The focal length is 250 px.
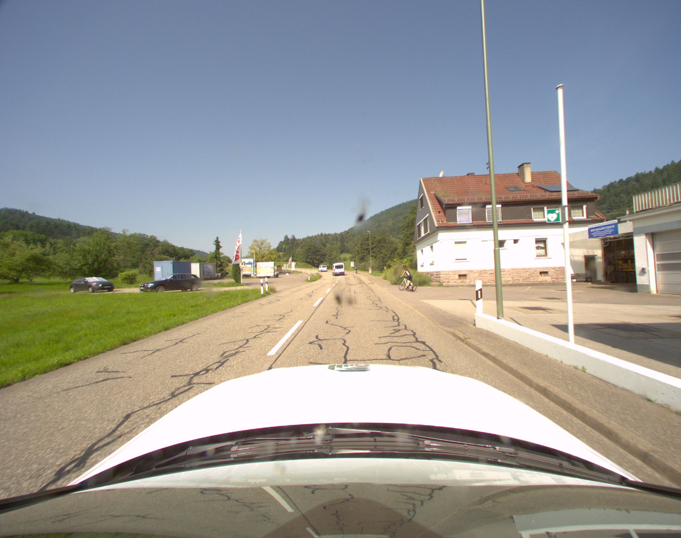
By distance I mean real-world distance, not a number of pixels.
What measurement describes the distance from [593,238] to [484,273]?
8940mm

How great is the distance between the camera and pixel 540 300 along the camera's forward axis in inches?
455

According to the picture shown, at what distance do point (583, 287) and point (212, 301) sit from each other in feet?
76.9

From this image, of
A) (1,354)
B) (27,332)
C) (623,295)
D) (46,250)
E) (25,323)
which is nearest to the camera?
(1,354)

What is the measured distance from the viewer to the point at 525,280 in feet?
68.2

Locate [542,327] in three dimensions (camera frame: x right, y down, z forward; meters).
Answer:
(4.88, 1.46, 6.32)

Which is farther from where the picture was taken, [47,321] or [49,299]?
[49,299]

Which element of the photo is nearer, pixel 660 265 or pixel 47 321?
pixel 47 321

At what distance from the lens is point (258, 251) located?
7269cm

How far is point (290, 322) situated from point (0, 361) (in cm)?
628

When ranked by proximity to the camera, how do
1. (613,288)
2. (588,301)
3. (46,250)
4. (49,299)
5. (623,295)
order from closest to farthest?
(588,301) < (623,295) < (613,288) < (49,299) < (46,250)

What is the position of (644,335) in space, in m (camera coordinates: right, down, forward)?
(6.45, 1.44, 5.49)

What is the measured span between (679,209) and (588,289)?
18.5 ft

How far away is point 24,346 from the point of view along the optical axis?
6407mm

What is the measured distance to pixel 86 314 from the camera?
9.88m

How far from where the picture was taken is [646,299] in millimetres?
10654

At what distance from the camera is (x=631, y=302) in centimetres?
1022

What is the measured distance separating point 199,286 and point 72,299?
8.00m

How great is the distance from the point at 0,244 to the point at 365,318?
48578 mm

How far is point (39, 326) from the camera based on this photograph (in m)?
8.40

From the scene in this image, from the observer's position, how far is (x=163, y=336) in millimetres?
6595

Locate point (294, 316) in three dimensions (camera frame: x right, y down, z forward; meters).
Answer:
(-1.61, 1.55, 8.17)

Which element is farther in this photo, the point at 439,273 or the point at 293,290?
the point at 439,273
